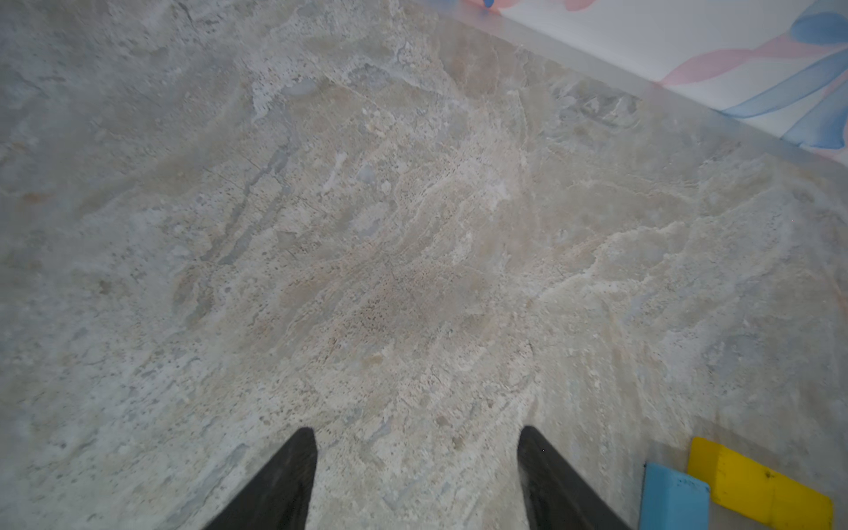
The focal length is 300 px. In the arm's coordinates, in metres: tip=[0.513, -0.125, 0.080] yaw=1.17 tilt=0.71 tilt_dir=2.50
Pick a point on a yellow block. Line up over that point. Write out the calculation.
Yellow block: at (752, 490)
Spot straight below the gripper: (393, 400)
Error right in the image ≈ 0.209 m
Error up in the image ≈ -0.052 m
Image right, in the arm's axes = (cos(yaw), sin(yaw)) = (cos(1.17), sin(1.17)) = (0.390, 0.921)
Image up, in the arm's axes = (-sin(yaw), cos(yaw)) = (-0.921, 0.390)
Move = error right × image right + error up × image up = 0.209 × (0.390, 0.921) + (-0.052) × (-0.921, 0.390) = (0.129, 0.172) m
New position = tip + move = (0.513, -0.125) + (0.129, 0.172) = (0.642, 0.047) m
Distance to move = √(0.129² + 0.172²) = 0.215 m
Lined up to begin with (within 0.02 m)? 0.215 ≥ 0.02, so no
